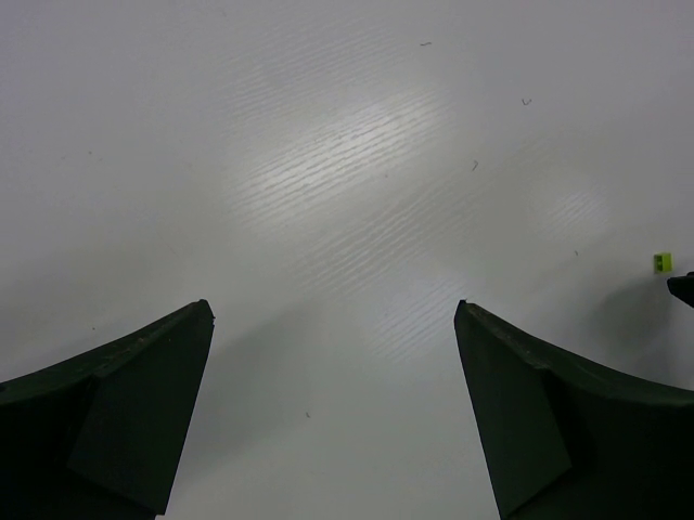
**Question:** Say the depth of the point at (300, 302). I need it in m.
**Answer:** roughly 0.262 m

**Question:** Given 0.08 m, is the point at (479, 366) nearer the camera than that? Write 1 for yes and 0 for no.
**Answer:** 0

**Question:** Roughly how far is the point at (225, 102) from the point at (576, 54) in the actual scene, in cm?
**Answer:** roughly 26.8 cm

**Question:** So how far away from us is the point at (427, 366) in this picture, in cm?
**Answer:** roughly 29.5 cm

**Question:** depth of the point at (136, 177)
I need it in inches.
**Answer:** roughly 9.0 in

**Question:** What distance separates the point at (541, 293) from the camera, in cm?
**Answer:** roughly 32.6 cm

